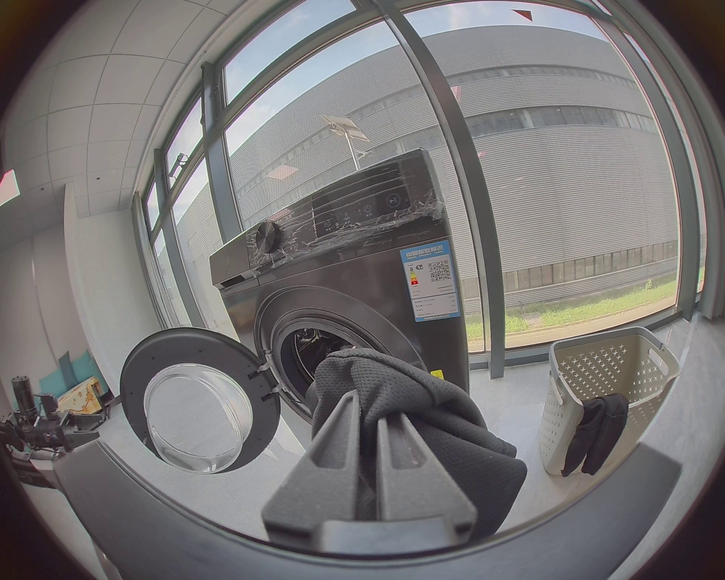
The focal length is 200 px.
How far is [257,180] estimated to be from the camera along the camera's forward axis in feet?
3.877

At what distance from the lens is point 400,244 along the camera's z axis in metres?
0.262

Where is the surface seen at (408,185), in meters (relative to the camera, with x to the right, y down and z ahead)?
(0.058, -0.135, 0.231)

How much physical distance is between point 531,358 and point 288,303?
1146 millimetres

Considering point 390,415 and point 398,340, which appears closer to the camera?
point 390,415

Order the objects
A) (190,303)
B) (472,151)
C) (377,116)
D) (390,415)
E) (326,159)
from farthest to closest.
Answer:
(190,303)
(326,159)
(377,116)
(472,151)
(390,415)

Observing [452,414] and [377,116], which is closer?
[452,414]

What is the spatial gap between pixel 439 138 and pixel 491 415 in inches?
48.00

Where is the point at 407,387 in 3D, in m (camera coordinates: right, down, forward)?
(0.019, 0.041, 0.077)

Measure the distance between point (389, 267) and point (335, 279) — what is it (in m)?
0.094

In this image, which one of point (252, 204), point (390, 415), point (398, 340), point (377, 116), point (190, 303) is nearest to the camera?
point (390, 415)

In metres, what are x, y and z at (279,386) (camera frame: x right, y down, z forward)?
(-0.236, 0.271, 0.495)

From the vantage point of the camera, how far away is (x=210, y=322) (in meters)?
1.933

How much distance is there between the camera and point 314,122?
0.925 metres

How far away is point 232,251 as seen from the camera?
15.97 inches

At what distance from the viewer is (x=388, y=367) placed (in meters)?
0.088

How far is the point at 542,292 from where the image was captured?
75.5 centimetres

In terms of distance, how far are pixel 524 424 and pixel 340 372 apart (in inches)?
34.04

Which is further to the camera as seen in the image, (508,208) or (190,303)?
(190,303)

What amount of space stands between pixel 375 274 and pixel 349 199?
115 mm

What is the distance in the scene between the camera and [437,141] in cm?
72.8

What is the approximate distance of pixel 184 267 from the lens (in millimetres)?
1882

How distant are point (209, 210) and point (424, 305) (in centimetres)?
200.2
